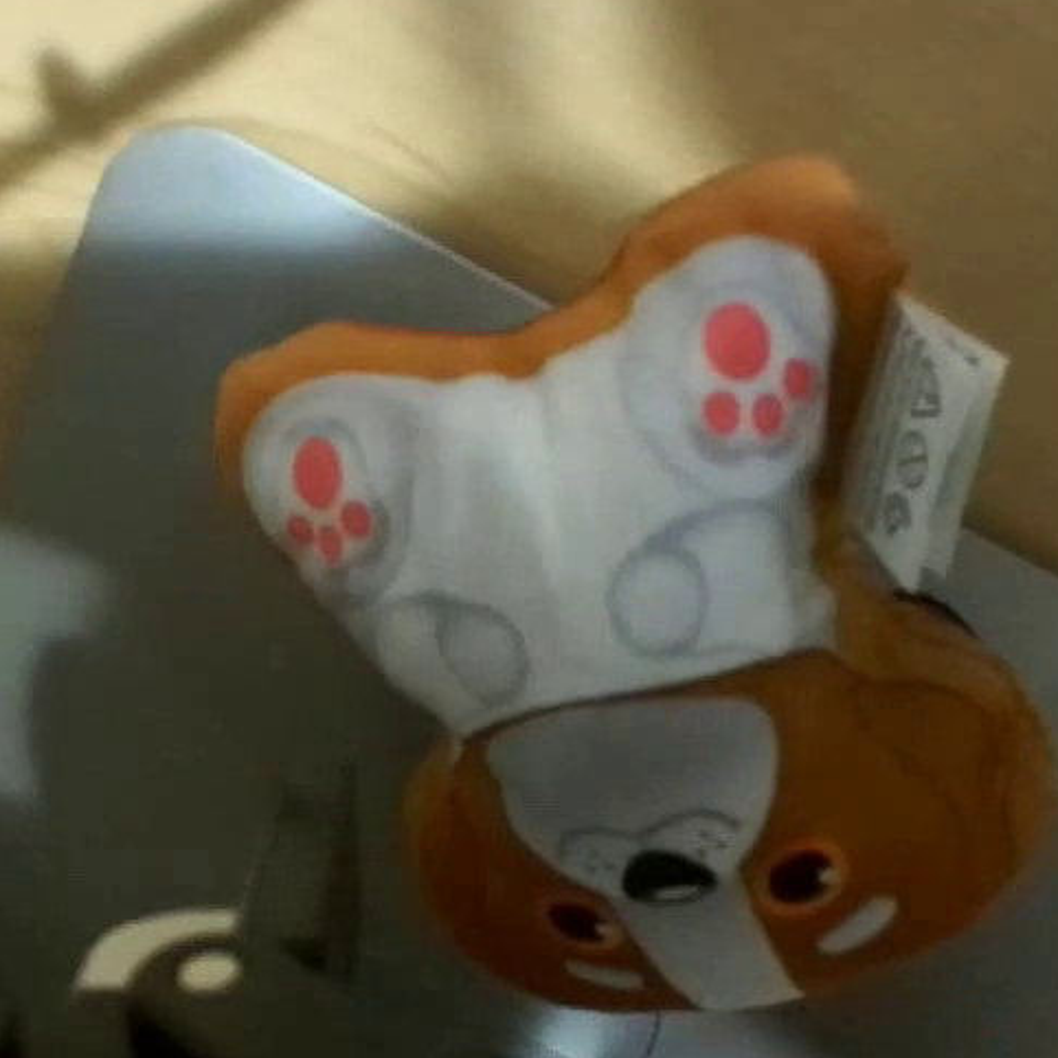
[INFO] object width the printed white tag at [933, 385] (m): 0.017
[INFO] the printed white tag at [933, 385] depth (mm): 207
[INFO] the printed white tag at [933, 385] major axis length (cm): 3.4
